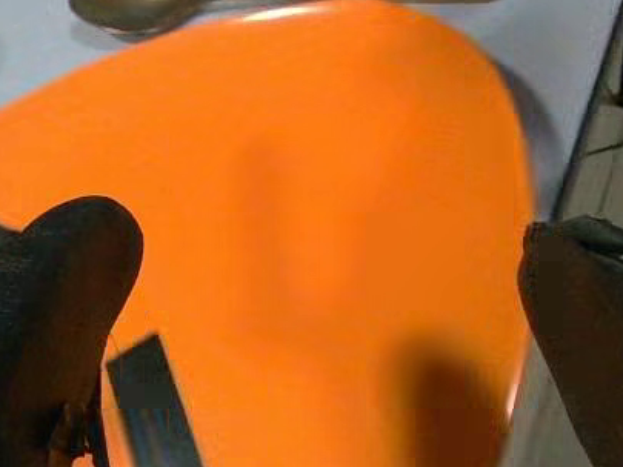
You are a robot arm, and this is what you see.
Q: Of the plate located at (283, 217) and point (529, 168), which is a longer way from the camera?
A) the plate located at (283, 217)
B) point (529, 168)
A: A
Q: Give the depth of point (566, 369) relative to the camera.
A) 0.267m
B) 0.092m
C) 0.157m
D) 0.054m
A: B
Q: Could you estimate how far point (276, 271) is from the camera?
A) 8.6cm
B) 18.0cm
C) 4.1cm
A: B
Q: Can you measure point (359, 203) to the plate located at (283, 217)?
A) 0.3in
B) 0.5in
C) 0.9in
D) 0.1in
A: C
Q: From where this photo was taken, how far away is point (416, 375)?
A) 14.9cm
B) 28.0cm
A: A
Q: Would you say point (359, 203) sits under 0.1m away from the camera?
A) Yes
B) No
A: B
